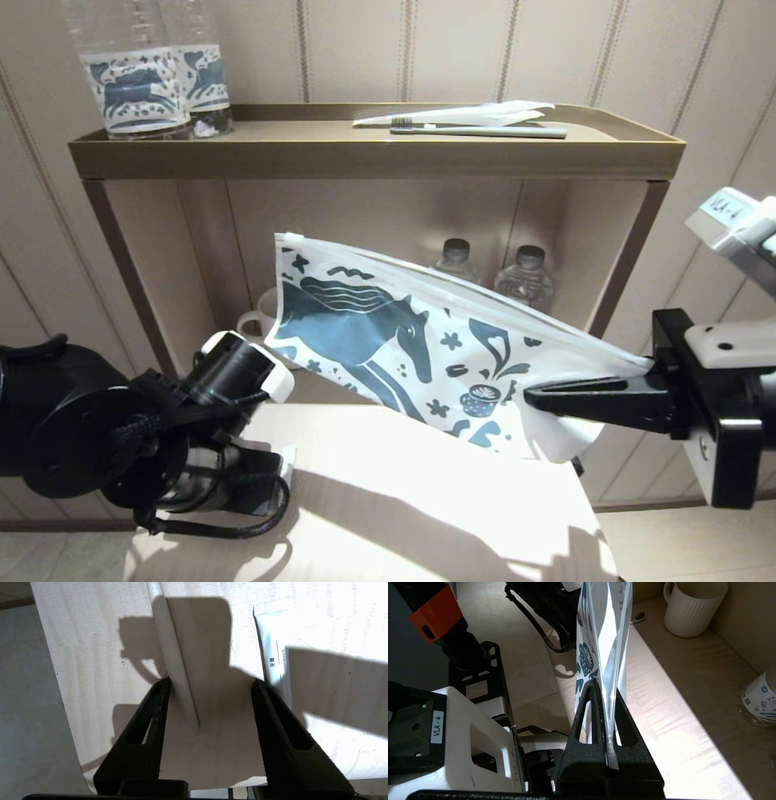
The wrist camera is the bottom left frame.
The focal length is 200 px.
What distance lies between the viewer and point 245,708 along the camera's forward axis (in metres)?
0.13

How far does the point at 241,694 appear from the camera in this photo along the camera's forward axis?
130 millimetres

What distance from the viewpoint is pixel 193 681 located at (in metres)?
0.13
